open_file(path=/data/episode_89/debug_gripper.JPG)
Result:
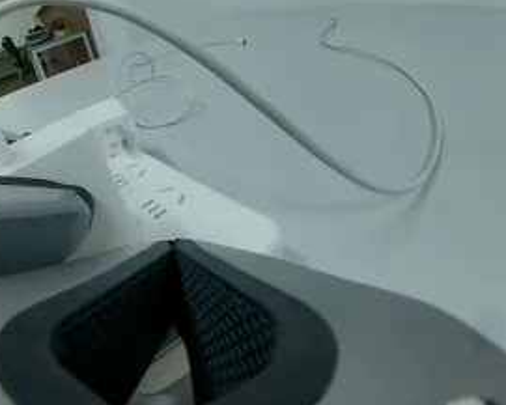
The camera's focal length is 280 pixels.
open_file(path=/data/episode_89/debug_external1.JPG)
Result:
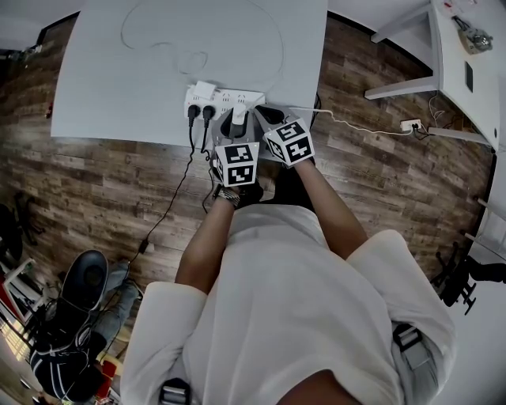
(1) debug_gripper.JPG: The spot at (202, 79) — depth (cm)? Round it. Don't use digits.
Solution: Forty-one centimetres
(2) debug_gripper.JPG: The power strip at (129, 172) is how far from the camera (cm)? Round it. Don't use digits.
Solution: Nineteen centimetres
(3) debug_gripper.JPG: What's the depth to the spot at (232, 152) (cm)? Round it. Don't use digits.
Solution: Twenty-five centimetres
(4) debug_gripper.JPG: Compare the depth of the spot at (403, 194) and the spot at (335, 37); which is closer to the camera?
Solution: The spot at (403, 194)
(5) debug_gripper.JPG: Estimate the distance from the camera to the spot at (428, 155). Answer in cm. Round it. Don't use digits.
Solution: Twenty-one centimetres
